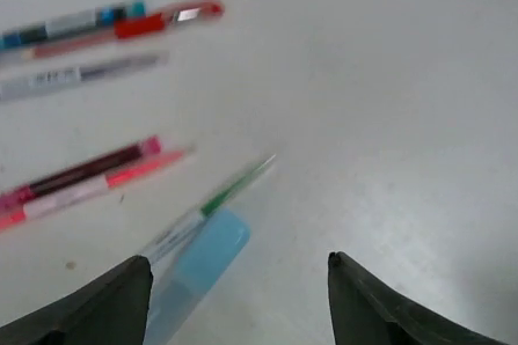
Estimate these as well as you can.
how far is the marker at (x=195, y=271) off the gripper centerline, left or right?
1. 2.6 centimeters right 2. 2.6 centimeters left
2
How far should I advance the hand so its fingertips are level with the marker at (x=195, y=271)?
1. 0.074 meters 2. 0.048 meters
2
